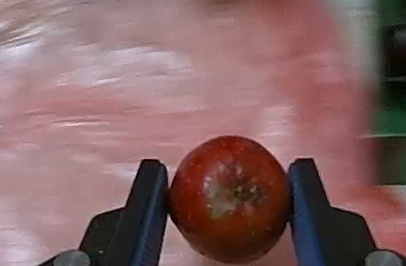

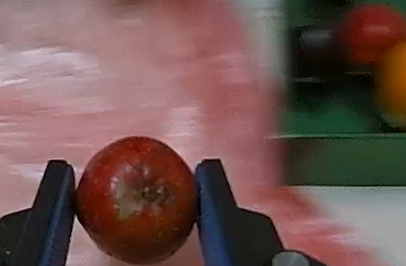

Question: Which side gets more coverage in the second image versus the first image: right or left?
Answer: Right.

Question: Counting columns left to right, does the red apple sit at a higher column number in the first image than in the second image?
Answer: Yes.

